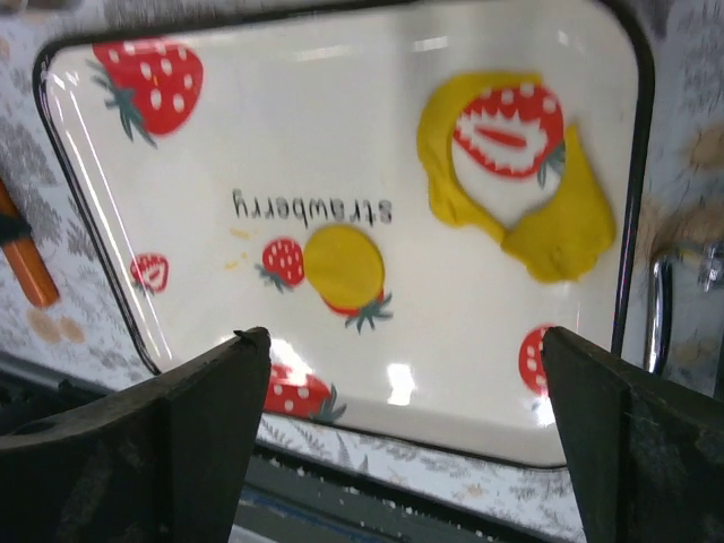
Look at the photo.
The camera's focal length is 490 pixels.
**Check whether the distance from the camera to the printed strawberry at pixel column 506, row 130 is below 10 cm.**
no

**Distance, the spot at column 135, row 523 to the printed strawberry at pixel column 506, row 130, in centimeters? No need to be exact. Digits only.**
21

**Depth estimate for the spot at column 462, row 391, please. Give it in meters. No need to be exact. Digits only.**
0.31

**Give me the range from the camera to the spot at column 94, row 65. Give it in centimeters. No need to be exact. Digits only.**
31

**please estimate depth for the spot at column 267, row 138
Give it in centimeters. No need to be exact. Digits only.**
28

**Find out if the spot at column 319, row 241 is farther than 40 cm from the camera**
no

